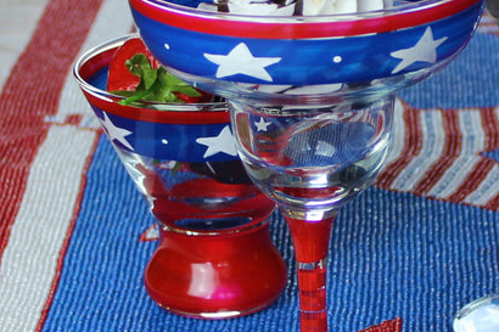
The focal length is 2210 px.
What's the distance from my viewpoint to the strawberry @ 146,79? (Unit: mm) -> 801 millimeters
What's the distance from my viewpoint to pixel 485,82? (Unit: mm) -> 1035 millimeters
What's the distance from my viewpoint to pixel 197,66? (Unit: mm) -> 646 millimeters
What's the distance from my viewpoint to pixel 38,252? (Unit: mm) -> 869 millimeters
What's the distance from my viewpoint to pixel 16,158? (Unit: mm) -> 948 millimeters
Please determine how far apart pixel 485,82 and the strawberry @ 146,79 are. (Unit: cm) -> 27.2 centimeters
